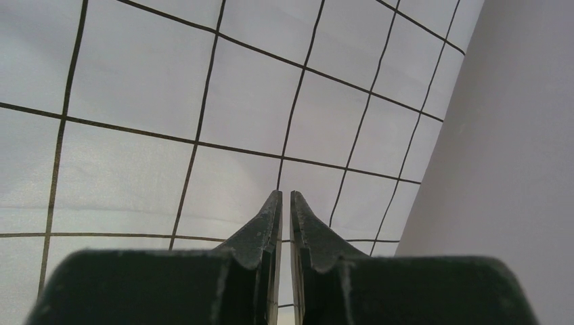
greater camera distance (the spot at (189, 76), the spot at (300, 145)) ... the spot at (300, 145)
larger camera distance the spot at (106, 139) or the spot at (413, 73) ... the spot at (413, 73)
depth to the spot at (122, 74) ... 19 centimetres
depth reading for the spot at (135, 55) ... 19 centimetres
